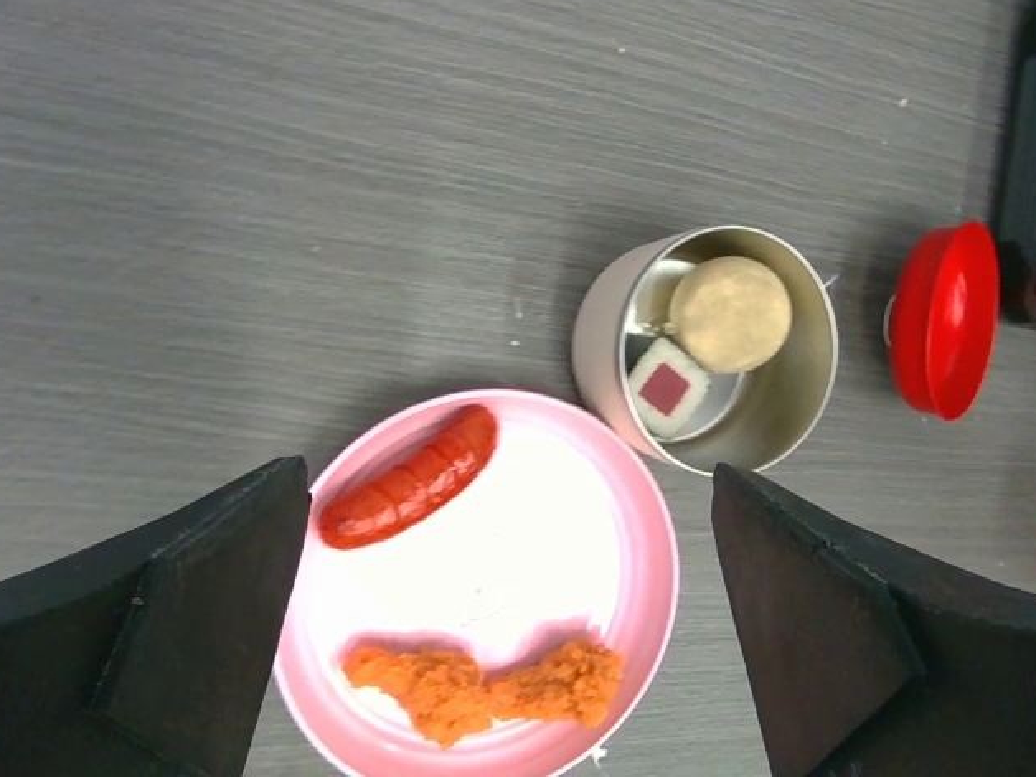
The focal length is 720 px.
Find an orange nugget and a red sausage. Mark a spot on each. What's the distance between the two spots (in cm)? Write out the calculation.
Orange nugget: at (429, 678), depth ≈ 32.5 cm
Red sausage: at (400, 497), depth ≈ 31.7 cm
Offset across the image ≈ 8.5 cm
Depth offset = 32.5 - 31.7 = 0.8 cm
Total distance = √(offset across the image² + depth offset²) = √(8.5² + 0.8²) = 8.5 cm
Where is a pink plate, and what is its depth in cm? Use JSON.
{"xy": [541, 563], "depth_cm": 36.5}
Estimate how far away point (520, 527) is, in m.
0.360
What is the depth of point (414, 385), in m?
0.345
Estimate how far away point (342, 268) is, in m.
0.331
